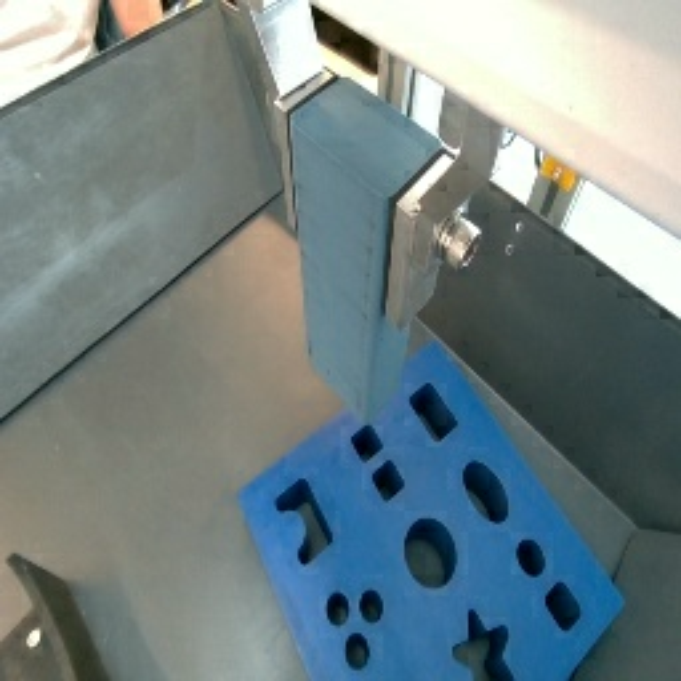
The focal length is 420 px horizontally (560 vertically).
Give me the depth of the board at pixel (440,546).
Approximately 0.374 meters

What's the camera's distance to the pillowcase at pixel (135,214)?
I don't see the pillowcase anywhere in the frame.

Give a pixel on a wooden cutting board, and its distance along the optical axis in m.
I can't tell, because I don't see any wooden cutting board.

